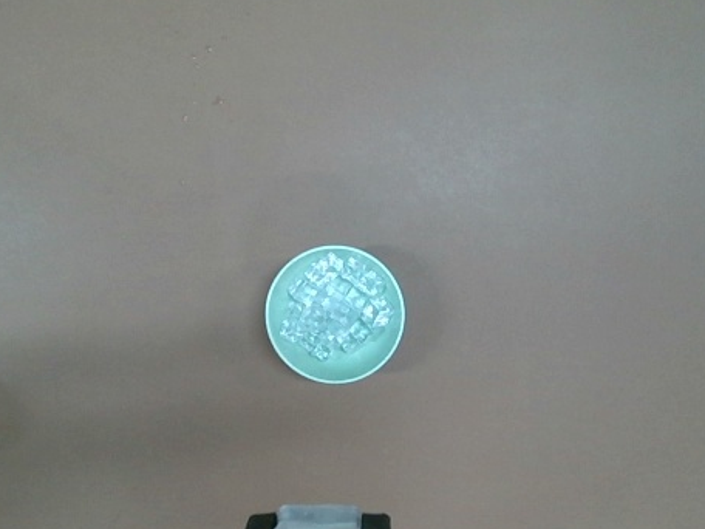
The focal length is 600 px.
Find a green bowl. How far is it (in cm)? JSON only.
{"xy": [345, 365], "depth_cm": 60.3}
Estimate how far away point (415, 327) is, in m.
0.631
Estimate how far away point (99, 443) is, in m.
0.656
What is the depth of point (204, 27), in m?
0.588
